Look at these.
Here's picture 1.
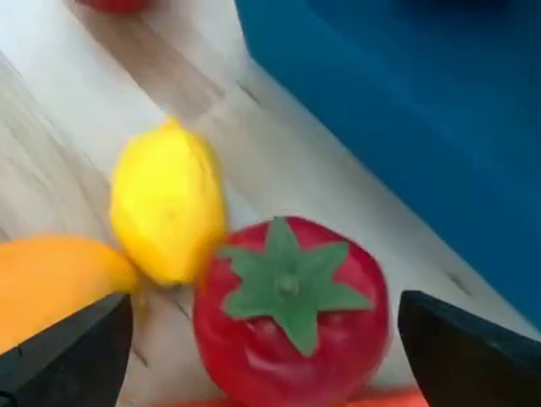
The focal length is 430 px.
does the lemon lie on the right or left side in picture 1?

left

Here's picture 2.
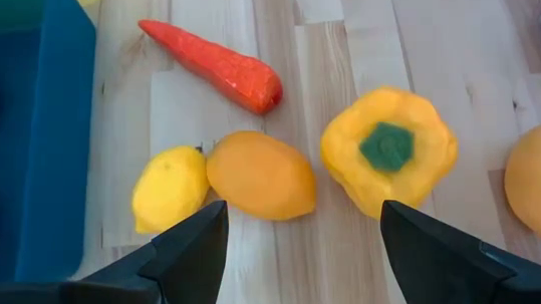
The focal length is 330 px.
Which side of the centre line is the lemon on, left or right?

left

